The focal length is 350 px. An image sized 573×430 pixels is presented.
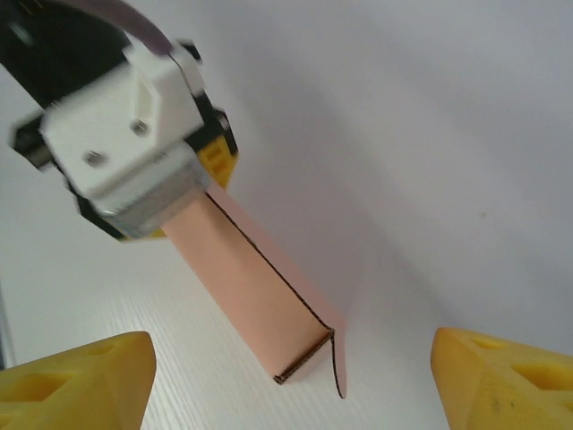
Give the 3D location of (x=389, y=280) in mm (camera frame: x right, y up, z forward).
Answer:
(80, -53, 277)

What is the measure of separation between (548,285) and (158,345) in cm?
30.5

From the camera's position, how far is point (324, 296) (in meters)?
0.278

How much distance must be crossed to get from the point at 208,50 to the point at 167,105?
341mm

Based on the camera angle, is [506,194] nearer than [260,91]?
Yes

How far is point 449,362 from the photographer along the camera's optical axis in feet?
0.279

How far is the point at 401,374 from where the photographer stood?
24.8 centimetres

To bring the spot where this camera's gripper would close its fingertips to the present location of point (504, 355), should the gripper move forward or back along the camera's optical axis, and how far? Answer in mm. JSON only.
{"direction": "back", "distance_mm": 20}

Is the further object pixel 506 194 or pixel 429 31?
pixel 429 31

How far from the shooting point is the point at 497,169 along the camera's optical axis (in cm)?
30.8

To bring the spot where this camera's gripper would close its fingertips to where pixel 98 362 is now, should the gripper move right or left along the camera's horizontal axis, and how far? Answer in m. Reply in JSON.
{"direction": "left", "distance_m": 0.041}

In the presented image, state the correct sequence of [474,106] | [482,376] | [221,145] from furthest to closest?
[474,106] > [221,145] > [482,376]

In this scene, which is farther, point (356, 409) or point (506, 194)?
point (506, 194)

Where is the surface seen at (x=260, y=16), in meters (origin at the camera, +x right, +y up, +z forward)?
(-0.035, 0.246, 0.432)

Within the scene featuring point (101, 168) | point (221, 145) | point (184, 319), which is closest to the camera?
point (101, 168)

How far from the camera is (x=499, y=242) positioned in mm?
280

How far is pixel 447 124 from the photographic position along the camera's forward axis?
1.096 ft

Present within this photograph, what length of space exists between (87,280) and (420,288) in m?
0.282

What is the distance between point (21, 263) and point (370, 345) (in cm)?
31.7

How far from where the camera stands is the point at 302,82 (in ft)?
1.236

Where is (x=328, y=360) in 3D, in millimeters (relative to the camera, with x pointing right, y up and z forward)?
(29, -108, 257)

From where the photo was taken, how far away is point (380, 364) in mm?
252

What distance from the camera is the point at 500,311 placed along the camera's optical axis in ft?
0.847

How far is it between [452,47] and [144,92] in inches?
14.58

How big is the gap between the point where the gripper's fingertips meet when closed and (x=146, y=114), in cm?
9.2

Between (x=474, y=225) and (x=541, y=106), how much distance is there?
14.9 centimetres

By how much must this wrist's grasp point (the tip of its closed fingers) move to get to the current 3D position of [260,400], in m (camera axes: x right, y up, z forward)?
(-0.021, -0.099, 0.157)
